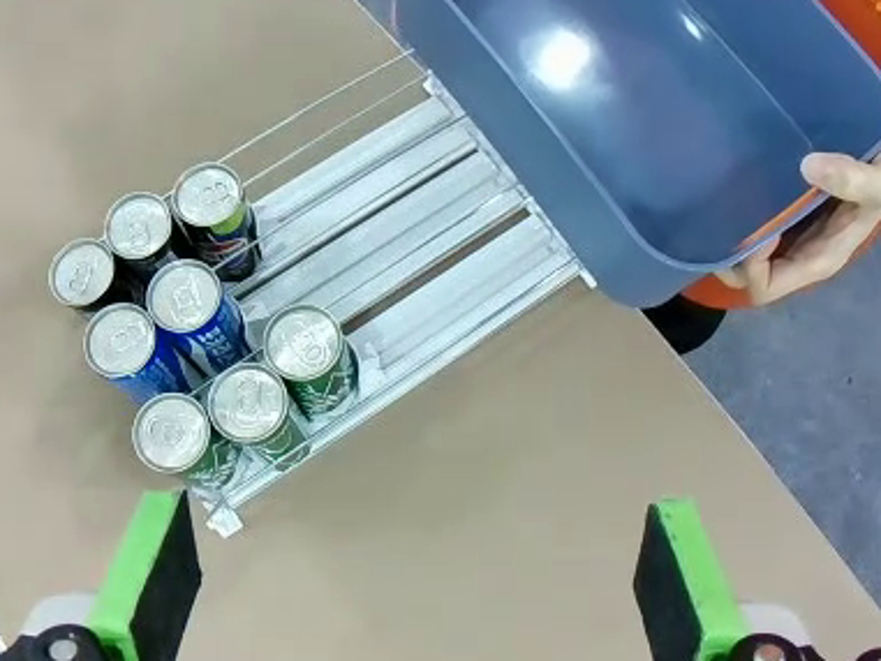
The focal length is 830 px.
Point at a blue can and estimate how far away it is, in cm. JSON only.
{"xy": [190, 308], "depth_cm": 54.0}
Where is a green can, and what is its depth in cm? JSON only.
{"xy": [253, 414], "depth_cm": 51.5}
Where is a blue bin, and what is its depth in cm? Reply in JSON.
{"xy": [632, 49], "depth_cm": 54.0}
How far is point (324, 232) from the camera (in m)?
0.71
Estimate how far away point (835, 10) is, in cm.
47.6
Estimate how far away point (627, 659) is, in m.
0.58
